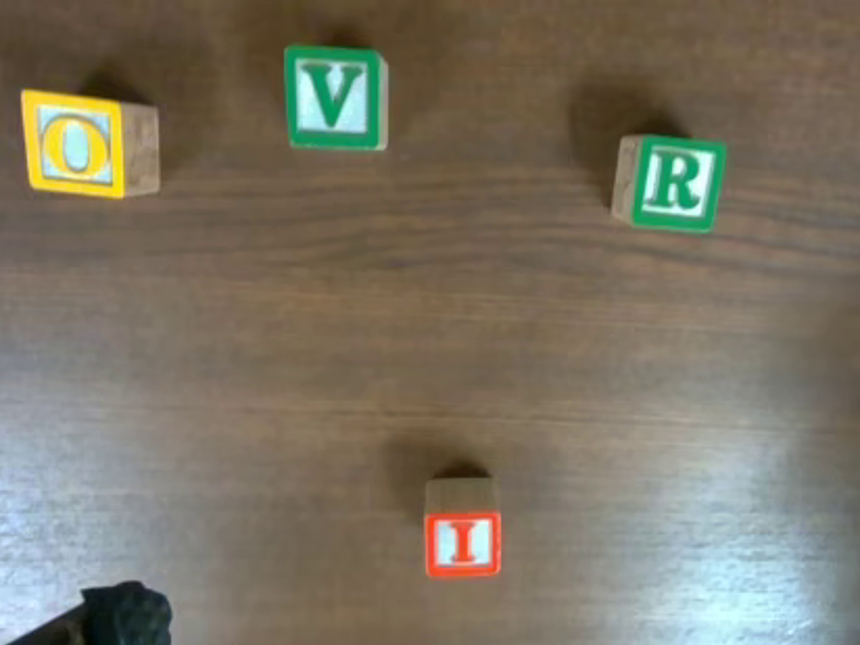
Tell me if the red-faced cube would slide into a 66 mm opening without touching the sides. True or false?
true
Give the depth of the red-faced cube relative to the camera. In millimetres, please.
roughly 273 mm
